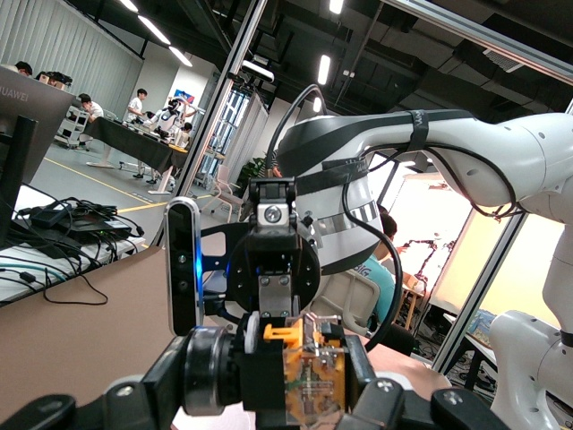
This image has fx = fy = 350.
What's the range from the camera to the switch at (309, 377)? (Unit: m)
0.133 metres

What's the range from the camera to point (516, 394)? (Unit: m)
0.633 metres

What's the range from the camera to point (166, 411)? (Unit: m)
0.124 metres

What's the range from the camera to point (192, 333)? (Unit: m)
0.151 metres

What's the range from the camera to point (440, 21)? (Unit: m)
1.273 metres

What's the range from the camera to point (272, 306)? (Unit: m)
0.176 metres

